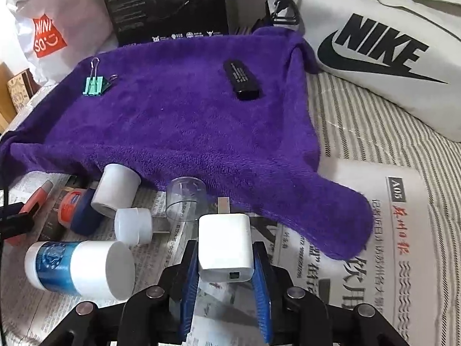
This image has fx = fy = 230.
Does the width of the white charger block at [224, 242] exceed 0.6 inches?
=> Yes
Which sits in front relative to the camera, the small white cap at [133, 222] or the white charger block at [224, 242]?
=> The white charger block
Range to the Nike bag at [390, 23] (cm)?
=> 13 centimetres
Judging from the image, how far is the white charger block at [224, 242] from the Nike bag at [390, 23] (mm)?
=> 238 millimetres
